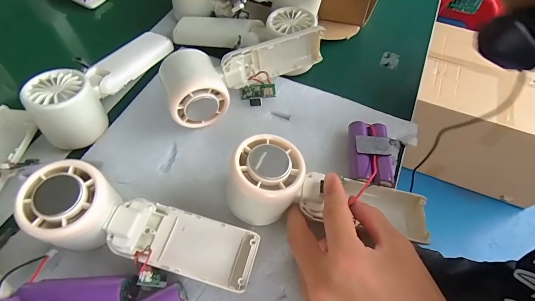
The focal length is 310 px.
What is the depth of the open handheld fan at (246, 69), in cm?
31.2
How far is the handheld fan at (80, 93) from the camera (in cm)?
31.4
